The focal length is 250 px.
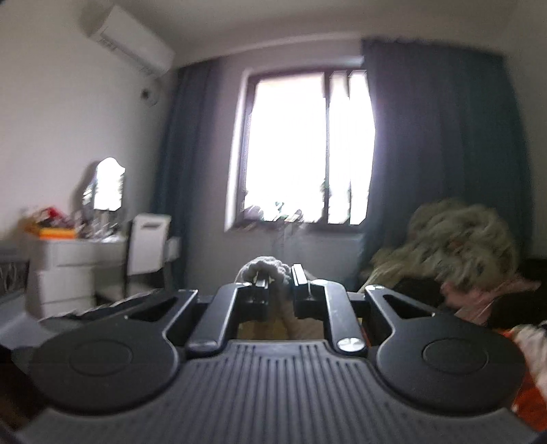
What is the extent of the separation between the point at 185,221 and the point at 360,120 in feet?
6.039

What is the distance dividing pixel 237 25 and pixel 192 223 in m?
2.038

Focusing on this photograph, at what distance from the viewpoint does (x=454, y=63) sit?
159.3cm

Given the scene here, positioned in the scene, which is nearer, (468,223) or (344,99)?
(468,223)

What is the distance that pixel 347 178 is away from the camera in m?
2.100

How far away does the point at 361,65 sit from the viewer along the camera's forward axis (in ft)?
6.680

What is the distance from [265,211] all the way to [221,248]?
51.5cm

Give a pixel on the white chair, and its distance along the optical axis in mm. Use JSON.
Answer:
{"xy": [147, 244], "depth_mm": 1543}

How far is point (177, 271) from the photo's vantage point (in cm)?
216.8

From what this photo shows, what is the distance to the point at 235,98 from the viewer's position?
7.754 ft

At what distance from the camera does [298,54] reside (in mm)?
2196

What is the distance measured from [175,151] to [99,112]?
887mm

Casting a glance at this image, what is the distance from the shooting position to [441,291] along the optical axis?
3.846 ft

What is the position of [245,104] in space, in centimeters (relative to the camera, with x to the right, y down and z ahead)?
(-33.4, -113.4, 243.2)

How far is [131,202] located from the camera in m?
2.087

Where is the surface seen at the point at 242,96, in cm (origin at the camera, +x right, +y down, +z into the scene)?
(-36.9, -120.7, 237.7)

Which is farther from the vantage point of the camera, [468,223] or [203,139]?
[203,139]

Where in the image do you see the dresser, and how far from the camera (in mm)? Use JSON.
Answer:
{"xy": [65, 270], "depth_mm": 1076}

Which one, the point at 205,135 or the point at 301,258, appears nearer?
the point at 301,258
